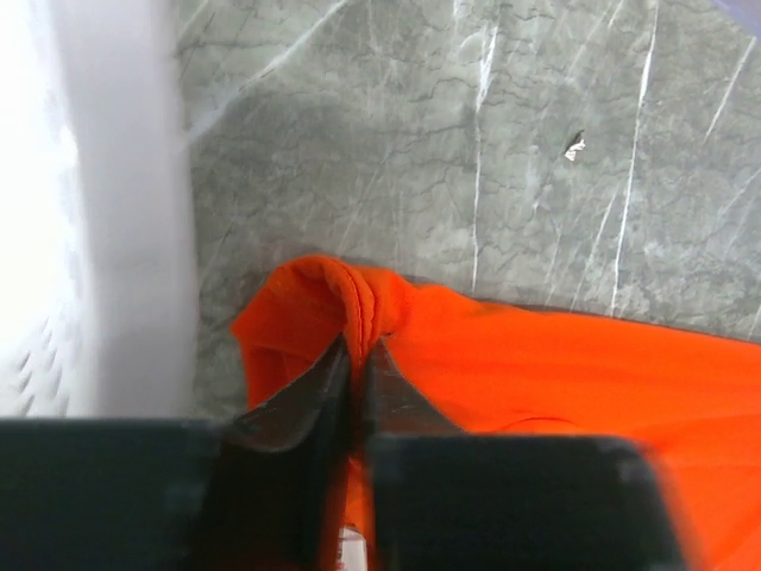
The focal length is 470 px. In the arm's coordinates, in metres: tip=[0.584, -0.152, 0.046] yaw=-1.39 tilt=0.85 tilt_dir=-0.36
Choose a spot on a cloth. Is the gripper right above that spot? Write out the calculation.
Cloth: at (501, 368)
Going straight down, the gripper lands at: (328, 325)
Offset right in the image ≈ 0.079 m
Offset up in the image ≈ -0.028 m
Image right, in the arm's axes = (cos(yaw), sin(yaw)) = (cos(-1.39), sin(-1.39)) = (0.180, -0.984)
Image up, in the arm's axes = (-sin(yaw), cos(yaw)) = (0.984, 0.180)
Move = offset right × image right + offset up × image up = 0.079 × (0.180, -0.984) + (-0.028) × (0.984, 0.180) = (-0.013, -0.083) m
New position = tip + move = (0.584, -0.152) + (-0.013, -0.083) = (0.571, -0.235) m
Length of the move = √((-0.013)² + (-0.083)²) = 0.084 m
Lined up (within 0.02 m)? 0.084 ≥ 0.02, so no
